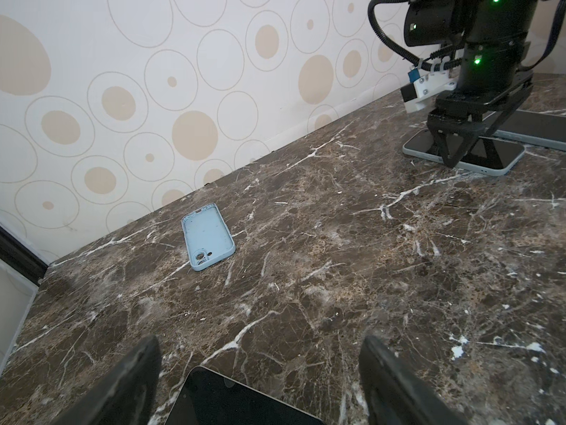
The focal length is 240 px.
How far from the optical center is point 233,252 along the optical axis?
0.371 metres

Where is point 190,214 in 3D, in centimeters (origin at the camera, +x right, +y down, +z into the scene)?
(-18.9, 0.5, 46.6)

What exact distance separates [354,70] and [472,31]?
0.376 metres

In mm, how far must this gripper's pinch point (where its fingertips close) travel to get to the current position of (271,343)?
188

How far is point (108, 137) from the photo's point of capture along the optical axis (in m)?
0.452

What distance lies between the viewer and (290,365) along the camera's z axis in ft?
0.797

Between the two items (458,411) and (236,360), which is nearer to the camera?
(458,411)

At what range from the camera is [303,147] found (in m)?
0.576

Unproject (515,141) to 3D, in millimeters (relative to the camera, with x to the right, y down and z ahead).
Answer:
(368, -106, 421)

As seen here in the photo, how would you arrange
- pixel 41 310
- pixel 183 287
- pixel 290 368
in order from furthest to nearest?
pixel 41 310 > pixel 183 287 > pixel 290 368

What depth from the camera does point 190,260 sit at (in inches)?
14.34

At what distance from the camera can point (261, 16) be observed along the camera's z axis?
1.626 ft

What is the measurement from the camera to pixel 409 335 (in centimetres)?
24.4

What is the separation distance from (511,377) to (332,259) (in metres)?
0.177

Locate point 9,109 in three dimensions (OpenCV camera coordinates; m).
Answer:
(-0.473, -0.167, 0.362)

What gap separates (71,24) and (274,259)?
1.606ft

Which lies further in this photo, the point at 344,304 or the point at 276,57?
the point at 276,57

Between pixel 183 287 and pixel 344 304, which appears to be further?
pixel 183 287

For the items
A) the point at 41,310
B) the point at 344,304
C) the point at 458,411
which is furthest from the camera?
the point at 41,310

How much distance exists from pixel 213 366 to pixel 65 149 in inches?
18.74

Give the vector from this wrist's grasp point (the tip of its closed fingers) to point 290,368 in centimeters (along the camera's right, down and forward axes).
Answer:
(1.7, 9.6, 14.7)

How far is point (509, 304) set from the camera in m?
0.249

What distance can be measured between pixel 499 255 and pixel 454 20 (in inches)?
10.61

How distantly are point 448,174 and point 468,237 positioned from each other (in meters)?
0.129

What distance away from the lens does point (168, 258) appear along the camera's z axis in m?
0.395

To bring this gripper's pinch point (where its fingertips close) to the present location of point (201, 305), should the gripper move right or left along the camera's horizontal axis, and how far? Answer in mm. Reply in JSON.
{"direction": "left", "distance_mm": 102}

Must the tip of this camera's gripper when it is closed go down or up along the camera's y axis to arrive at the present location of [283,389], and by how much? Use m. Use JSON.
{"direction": "down", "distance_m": 0.107}
